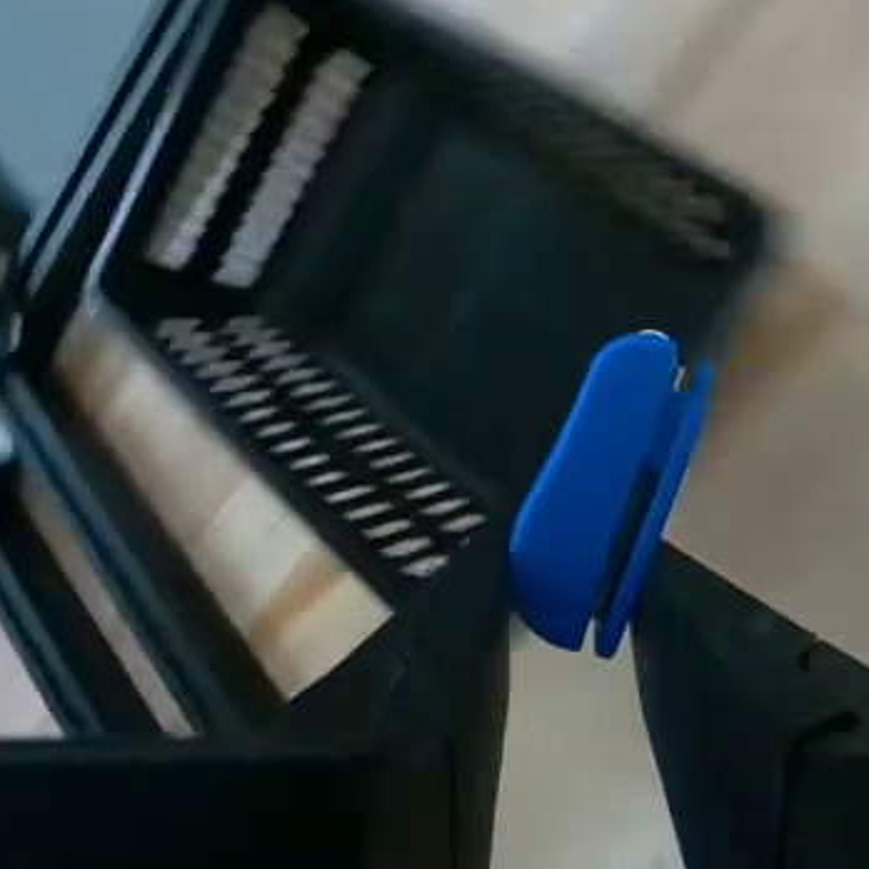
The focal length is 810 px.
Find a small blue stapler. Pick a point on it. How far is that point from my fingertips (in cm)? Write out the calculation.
Where the fingertips would meet: at (571, 570), depth ≈ 11.0 cm
Small blue stapler: at (595, 483), depth ≈ 9.5 cm
Forward = object depth - fingertip depth = 9.5 - 11.0 = -1.5 cm
Right of the fingertips ≈ 0.2 cm
Down from the fingertips ≈ -1.3 cm
Distance = √(forward² + right² + down²) = √((-1.5)² + 0.2² + (-1.3)²) = 2.0 cm
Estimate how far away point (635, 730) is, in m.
0.212
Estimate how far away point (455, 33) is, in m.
0.171
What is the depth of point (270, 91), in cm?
21.9
